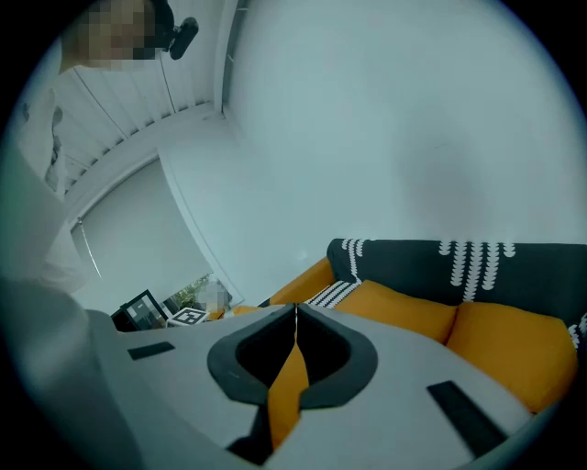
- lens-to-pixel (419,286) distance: 49.4 centimeters
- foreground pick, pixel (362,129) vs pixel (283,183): Pixel (362,129)
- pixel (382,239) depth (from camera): 68.6 centimeters
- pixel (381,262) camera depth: 68.1 centimeters
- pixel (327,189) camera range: 86.3 centimeters
